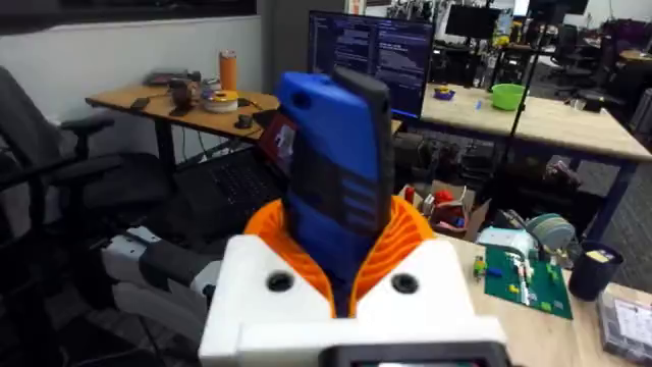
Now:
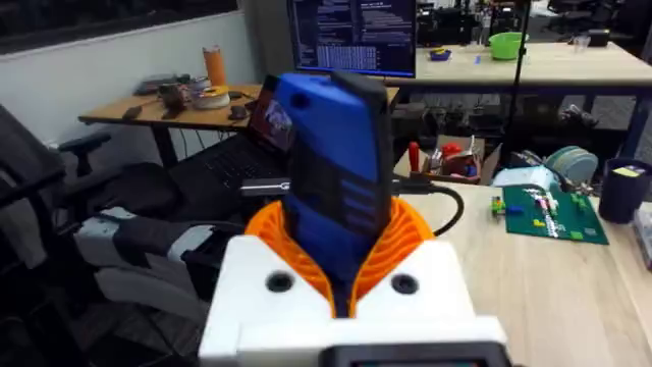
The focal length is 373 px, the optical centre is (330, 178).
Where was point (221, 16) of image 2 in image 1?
[239, 19]
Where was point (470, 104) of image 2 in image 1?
[464, 143]
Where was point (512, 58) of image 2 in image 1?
[511, 110]
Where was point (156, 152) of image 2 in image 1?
[155, 145]
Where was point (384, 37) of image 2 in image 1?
[396, 77]
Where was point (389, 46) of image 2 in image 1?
[400, 86]
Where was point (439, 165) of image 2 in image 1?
[430, 213]
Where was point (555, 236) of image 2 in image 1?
[527, 303]
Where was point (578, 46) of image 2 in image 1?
[573, 107]
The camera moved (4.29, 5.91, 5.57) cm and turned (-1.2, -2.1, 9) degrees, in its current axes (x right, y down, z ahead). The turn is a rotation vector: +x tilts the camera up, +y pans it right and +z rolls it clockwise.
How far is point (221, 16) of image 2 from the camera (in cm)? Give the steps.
Same point in image 1: (239, 19)
Lens distortion: small
With the camera's turn undone = (239, 19) rotated by (1.2, 2.1, -9) degrees = (228, 26)
Disparity in y = 26 - 16 = 10 px
Pixels from centre = 26 - 178 = -152 px
Depth = (focal length * move down - pixels from centre * move ahead) / disparity = (373 * 5.91 - (-152) * 5.57) / 10 = (2204.43 - (-846.64)) / 10 = 3051.07 / 10 = 305.1 cm
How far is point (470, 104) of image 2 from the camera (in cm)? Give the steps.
Same point in image 1: (464, 143)
Lens distortion: small
With the camera's turn undone = (464, 143) rotated by (1.2, 2.1, -9) degrees = (472, 113)
Disparity in y = 113 - 104 = 9 px, too small to triangulate
Depth by eye: about 321.9 cm
